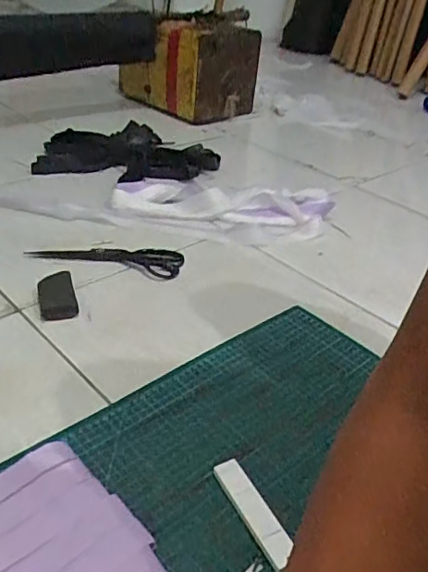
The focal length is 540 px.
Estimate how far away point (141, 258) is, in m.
0.878
